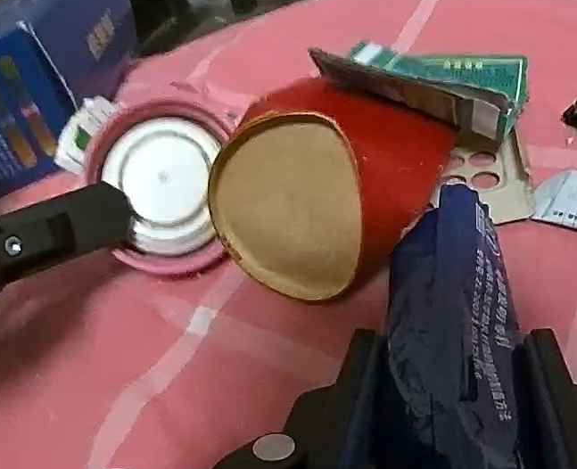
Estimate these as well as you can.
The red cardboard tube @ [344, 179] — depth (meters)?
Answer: Approx. 0.131 m
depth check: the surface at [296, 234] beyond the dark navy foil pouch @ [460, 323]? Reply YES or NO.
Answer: YES
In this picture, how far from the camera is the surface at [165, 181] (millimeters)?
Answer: Approx. 174 mm
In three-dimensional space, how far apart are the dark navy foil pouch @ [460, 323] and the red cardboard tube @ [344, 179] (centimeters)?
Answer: Approx. 5.1 cm
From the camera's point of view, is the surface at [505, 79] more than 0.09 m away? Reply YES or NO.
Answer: YES
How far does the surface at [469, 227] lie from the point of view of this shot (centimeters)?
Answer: Approx. 10.8 cm
